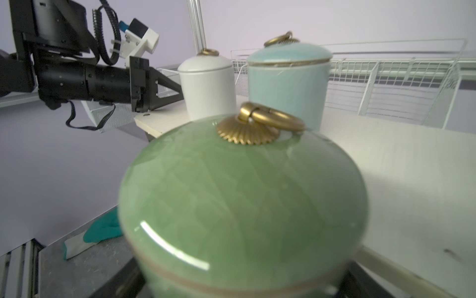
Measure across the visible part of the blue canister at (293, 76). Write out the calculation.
Real span ≈ 7.9 cm
Edges: (249, 56), (326, 92)
Span in pixels = √((326 − 249)² + (92 − 56)²) = 85 px
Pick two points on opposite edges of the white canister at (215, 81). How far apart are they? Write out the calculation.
Real span ≈ 7.0 cm
Edges: (181, 87), (234, 78)
Span in pixels = √((234 − 181)² + (87 − 78)²) = 54 px
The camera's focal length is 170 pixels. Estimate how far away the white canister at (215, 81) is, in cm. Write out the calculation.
Distance = focal length × real span / span in pixels = 170 × 7.0 / 54 = 22.0 cm
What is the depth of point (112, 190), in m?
0.627
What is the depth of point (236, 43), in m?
0.596
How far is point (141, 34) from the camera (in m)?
0.278
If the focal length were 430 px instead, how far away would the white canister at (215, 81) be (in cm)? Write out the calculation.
Distance = focal length × real span / span in pixels = 430 × 7.0 / 54 = 55.7 cm
